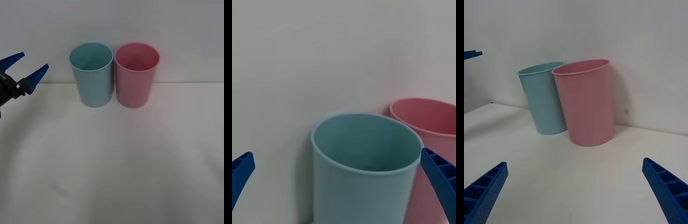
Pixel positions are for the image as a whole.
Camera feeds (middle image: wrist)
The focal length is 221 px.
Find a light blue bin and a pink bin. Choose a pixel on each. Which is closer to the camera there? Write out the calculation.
Light blue bin: at (356, 216), depth: about 29.2 cm
Pink bin: at (441, 139), depth: about 35.1 cm
Comparison: 29.2 < 35.1
Answer: light blue bin
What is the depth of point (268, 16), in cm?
28.5
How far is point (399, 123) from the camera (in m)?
0.376
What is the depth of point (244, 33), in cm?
27.5
